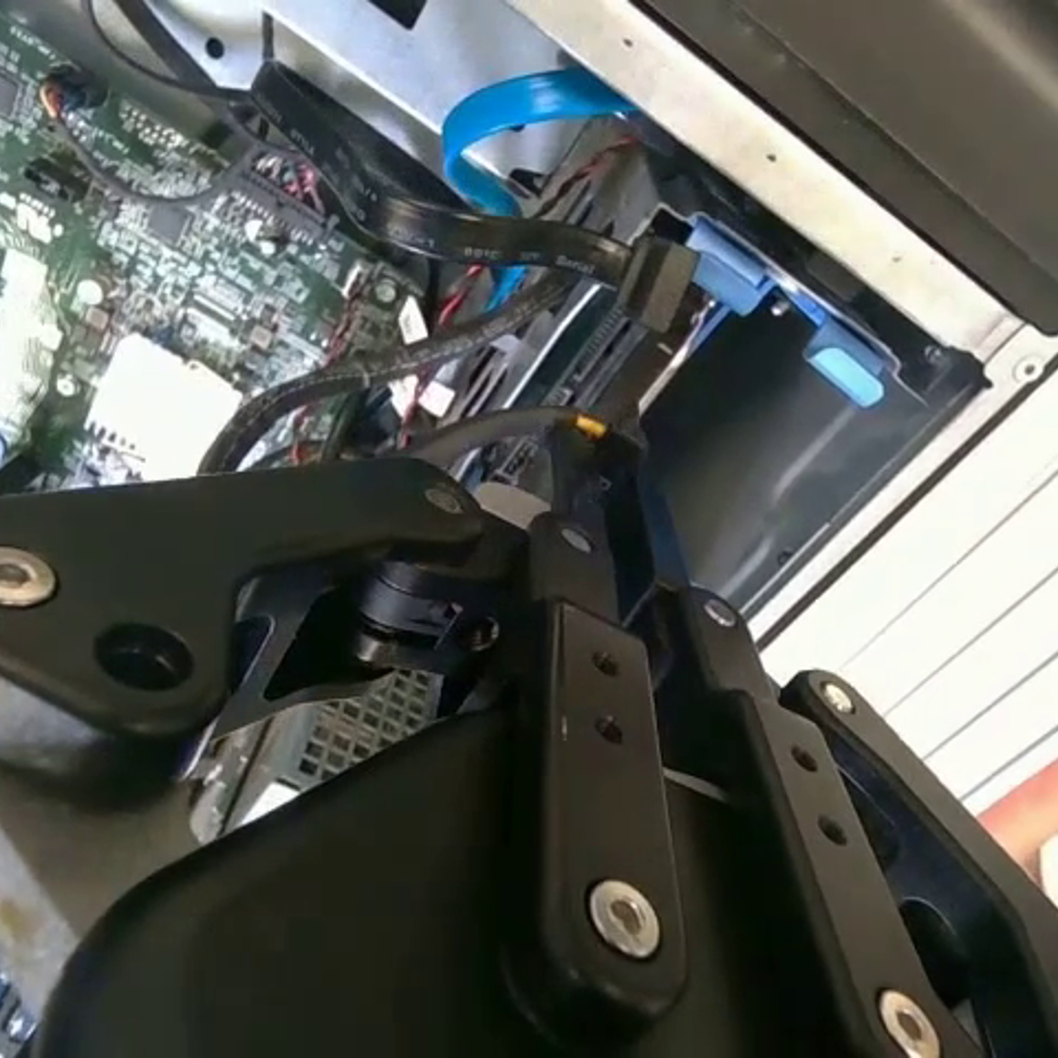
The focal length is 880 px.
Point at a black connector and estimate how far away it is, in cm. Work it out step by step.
Location: (660, 276)
Opposite edges: (642, 325), (670, 244)
Apparent span = √((670 − 642)² + (325 − 244)²) = 86 px
True span ≈ 1.3 cm
Depth = focal length × true span / apparent span = 880 × 1.3 / 86 = 13.3 cm
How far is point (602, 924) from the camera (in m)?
0.064
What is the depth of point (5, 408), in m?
0.328
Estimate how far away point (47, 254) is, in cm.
29.7
